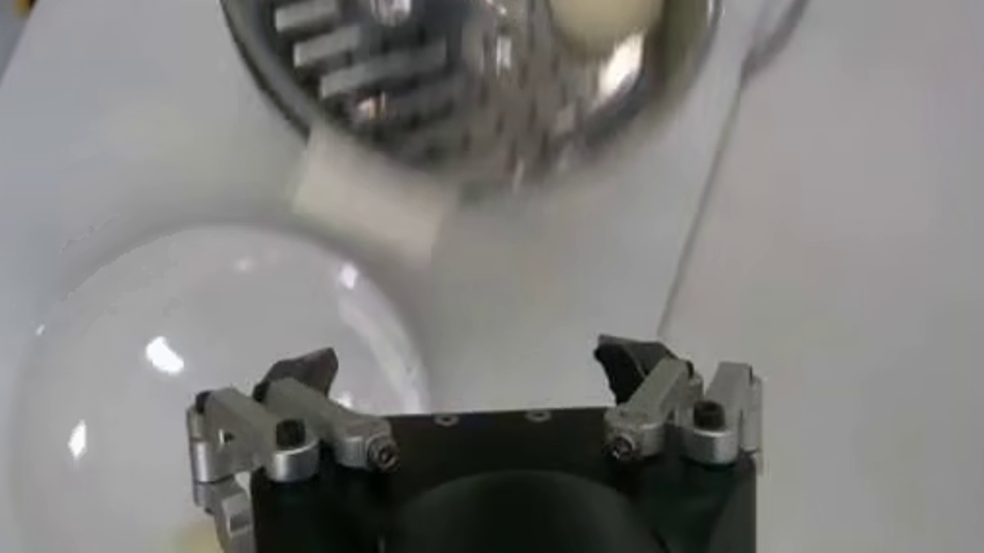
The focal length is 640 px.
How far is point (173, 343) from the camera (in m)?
0.494
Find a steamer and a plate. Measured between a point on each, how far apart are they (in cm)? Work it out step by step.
Steamer: at (461, 8), depth ~ 41.4 cm
Plate: at (229, 364), depth ~ 50.5 cm
Offset across the image ~ 31.1 cm
Depth offset = 50.5 - 41.4 = 9.1 cm
Total distance = sqrt(offset across the image**2 + depth offset**2) = sqrt(31.1**2 + 9.1**2) = 32.4 cm
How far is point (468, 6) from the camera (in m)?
0.415
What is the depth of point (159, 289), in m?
0.488
